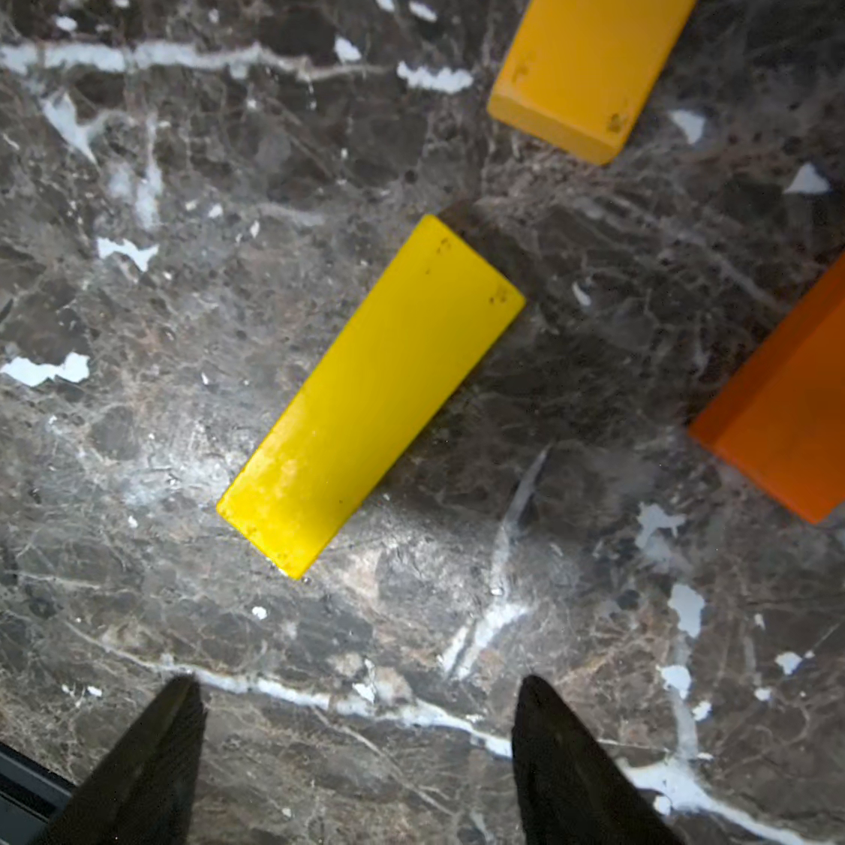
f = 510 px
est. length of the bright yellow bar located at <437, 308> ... 89 mm
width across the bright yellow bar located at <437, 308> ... 29 mm
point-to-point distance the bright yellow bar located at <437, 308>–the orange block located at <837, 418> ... 87 mm
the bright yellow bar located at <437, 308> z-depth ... 116 mm
